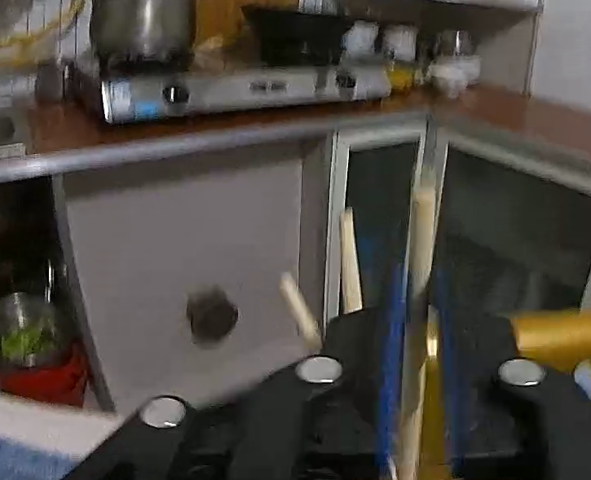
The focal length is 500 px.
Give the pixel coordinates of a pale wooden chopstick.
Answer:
(420,253)

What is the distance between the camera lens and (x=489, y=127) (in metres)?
1.089

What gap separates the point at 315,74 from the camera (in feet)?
3.534

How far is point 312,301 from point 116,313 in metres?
0.511

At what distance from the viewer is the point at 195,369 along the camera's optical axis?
1.206 meters

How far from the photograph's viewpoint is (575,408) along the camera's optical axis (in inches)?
2.64

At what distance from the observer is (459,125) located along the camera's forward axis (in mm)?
1159

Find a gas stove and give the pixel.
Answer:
(230, 89)

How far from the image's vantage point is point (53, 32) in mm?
1125

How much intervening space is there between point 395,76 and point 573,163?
59.6cm

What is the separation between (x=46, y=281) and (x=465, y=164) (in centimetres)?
108.9

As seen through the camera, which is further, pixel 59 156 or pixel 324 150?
pixel 324 150

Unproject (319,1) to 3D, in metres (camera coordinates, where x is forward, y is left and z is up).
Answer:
(1.556, -0.058, 0.791)

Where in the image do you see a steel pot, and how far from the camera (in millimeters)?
(145, 15), 916 millimeters

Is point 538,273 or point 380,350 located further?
point 538,273

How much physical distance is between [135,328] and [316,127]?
581 millimetres

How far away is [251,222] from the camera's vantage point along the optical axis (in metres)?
1.131

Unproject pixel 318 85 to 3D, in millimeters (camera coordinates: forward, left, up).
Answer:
(1084, -45, 341)

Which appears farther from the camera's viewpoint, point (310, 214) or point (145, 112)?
point (310, 214)

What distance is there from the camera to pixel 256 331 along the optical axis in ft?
4.181
